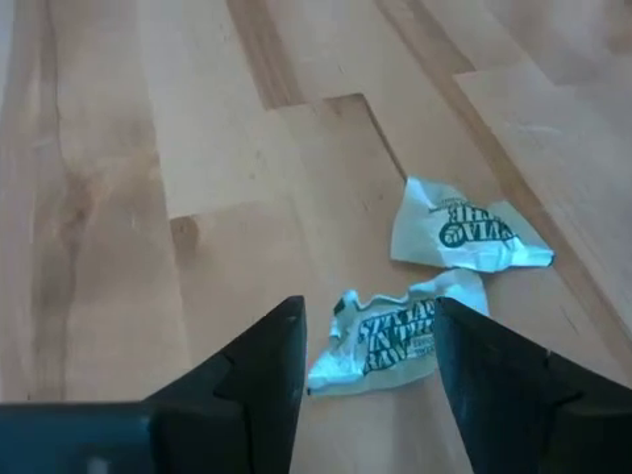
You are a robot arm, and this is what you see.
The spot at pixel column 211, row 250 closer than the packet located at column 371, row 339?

no

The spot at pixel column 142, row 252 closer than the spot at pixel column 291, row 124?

yes

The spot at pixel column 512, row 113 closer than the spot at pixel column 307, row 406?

no

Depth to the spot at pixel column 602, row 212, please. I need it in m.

The depth is 0.152 meters.

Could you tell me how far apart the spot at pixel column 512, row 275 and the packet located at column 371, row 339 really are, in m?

Looks like 0.055 meters.

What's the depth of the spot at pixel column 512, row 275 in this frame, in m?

Its depth is about 0.138 meters.

